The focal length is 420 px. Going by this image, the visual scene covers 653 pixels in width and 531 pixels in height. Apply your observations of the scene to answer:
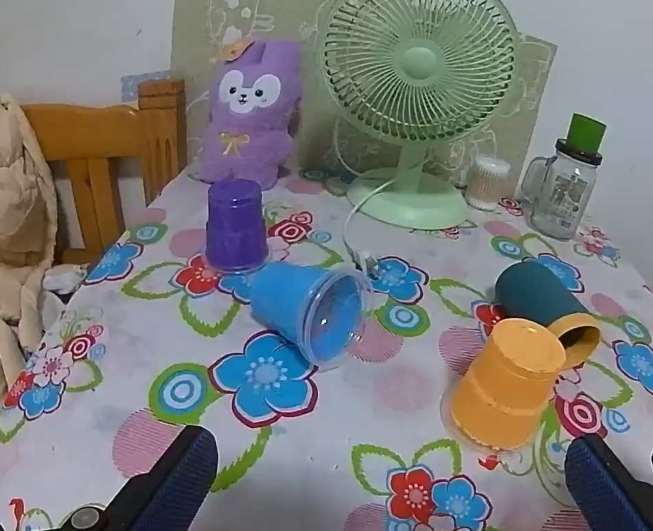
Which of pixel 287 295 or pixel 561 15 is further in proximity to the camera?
pixel 561 15

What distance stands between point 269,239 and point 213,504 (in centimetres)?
31.3

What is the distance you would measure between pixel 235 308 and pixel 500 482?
10.39 inches

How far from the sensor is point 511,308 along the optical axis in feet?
1.205

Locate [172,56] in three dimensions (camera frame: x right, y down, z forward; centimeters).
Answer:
(-25.7, -33.8, 58.6)

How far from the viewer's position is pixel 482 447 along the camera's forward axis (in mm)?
262

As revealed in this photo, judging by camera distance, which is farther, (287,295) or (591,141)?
(591,141)

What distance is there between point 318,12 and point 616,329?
58.5cm

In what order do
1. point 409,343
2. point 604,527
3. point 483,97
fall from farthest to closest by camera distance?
point 483,97 → point 409,343 → point 604,527

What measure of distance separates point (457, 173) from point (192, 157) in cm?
44.6

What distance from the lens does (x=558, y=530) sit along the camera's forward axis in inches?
7.94

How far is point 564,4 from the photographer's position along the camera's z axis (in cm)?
49.1

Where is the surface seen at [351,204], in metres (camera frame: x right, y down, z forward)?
(0.033, -0.084, 0.577)

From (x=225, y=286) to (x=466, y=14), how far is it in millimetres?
369

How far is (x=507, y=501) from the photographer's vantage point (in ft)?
0.735

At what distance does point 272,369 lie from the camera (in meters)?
0.317

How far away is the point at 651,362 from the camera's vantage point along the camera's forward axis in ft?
1.119

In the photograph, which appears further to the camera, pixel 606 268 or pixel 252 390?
pixel 606 268

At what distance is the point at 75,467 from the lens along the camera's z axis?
22.4 centimetres

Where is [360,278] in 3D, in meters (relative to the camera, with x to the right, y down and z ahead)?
(0.027, 0.010, 0.327)

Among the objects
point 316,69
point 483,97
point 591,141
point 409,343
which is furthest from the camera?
point 316,69

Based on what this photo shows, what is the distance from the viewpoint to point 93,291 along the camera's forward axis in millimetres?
377

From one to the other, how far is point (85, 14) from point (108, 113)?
0.650 ft
